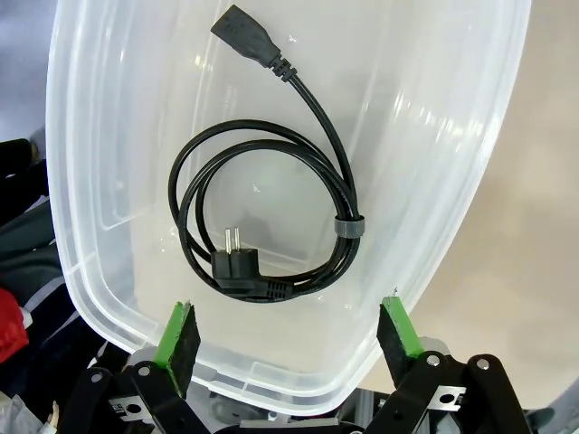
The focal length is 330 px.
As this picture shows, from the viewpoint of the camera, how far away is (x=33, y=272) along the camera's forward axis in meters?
0.860

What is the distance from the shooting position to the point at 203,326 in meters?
0.350

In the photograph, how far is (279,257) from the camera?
27.6 cm

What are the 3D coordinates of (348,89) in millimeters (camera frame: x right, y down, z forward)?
(41, -91, 207)

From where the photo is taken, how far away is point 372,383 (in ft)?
1.109

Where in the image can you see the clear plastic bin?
(470, 154)

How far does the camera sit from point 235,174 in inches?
9.86

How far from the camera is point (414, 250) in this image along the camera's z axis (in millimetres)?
139

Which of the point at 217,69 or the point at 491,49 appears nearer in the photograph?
the point at 491,49

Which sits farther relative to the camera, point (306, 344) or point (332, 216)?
point (306, 344)

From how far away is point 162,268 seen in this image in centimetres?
27.1

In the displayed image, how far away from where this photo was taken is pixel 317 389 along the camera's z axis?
0.661ft

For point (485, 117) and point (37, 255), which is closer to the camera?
point (485, 117)

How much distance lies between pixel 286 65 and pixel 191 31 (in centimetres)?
7.9

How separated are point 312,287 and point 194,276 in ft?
0.356

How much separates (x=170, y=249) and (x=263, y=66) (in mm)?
181

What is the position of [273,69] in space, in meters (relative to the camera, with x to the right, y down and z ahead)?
(-0.009, -0.100, 0.197)
